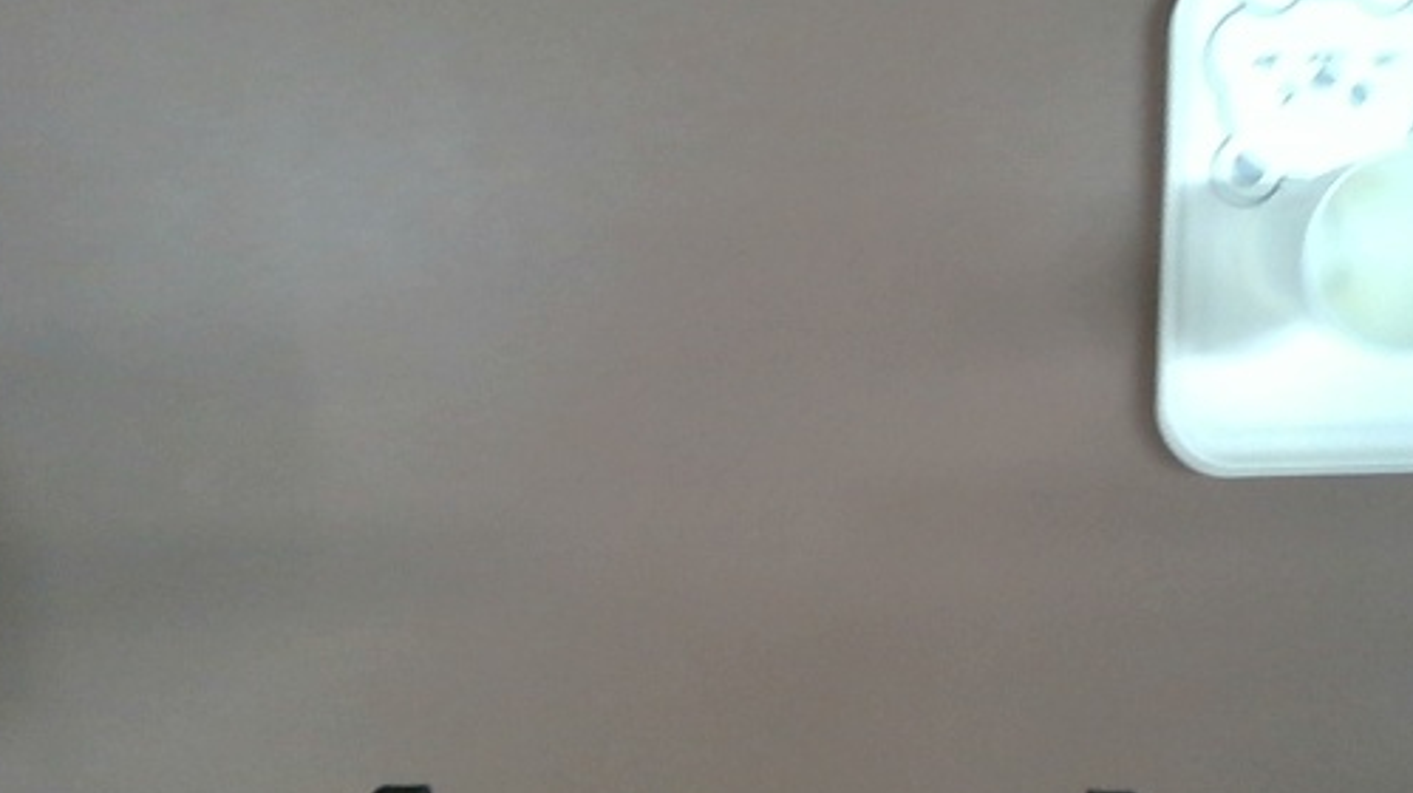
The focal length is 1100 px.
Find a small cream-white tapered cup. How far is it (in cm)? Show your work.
Location: (1400, 253)
Endpoints: (1401, 148), (1401, 349)
Apparent size = 349 - 148 = 201 px
Actual size: about 8.6 cm
Distance = focal length * actual size / apparent size = 1100 * 8.6 / 201 = 47.1 cm
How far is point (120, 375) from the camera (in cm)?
47.8
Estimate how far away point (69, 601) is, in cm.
49.6
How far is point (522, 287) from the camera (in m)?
0.475
